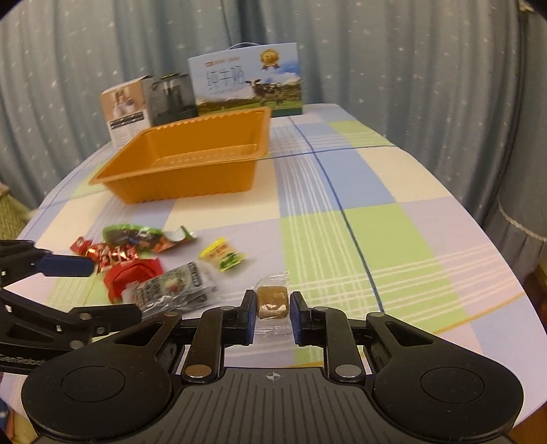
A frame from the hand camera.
Which is the far one, point (401, 335) or point (108, 379)? Answer: Point (401, 335)
From this vantage point, how far off is point (194, 74)? Answer: 20.9 inches
Guess how far point (69, 300) is from the lens. Answer: 8.6 inches
Camera distance of point (358, 126)? Answer: 20.3 inches
Which one is farther, camera-wise: point (391, 204) or point (87, 63)? Answer: Point (87, 63)
Please determine how far apart point (69, 300) and point (108, 379) are. Answer: 10.4 inches
